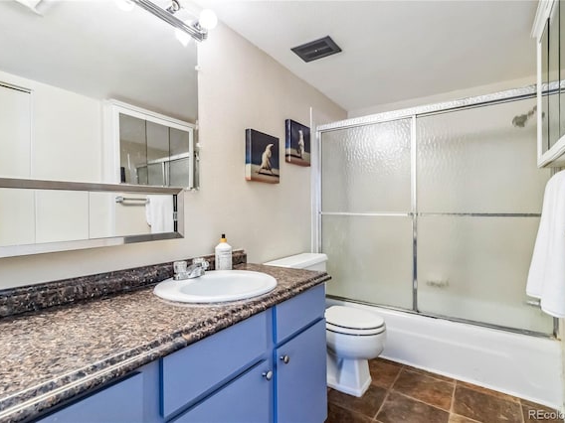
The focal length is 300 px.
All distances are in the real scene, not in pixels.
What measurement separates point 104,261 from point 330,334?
4.24 feet

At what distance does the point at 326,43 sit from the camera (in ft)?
6.22

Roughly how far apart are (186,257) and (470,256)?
6.53 feet

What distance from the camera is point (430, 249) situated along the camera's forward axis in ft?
7.50

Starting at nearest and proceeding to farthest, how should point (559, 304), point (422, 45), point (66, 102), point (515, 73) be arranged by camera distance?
1. point (66, 102)
2. point (559, 304)
3. point (422, 45)
4. point (515, 73)

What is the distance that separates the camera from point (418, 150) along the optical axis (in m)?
2.26

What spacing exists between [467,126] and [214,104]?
1.76 meters

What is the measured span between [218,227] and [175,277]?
0.44 meters

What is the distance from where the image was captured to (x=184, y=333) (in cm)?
75

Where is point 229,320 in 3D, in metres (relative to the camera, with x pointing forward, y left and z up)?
(0.87, 0.16, -0.32)

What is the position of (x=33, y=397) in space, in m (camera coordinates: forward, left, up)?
(0.49, 0.42, -0.31)

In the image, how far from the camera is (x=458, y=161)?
2204 mm

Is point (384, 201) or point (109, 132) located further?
point (384, 201)

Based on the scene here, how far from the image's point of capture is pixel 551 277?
121cm

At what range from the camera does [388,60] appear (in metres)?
2.14

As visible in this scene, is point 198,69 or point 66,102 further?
point 198,69

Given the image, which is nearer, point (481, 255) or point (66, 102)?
point (66, 102)

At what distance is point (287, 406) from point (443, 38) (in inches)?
86.7

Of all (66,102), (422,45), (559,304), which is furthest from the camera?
(422,45)

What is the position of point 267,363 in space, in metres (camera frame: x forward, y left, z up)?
(1.05, 0.05, -0.53)

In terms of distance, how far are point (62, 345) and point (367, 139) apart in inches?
92.8

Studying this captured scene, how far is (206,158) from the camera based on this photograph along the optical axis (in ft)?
5.22

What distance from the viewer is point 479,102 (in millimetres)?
1993
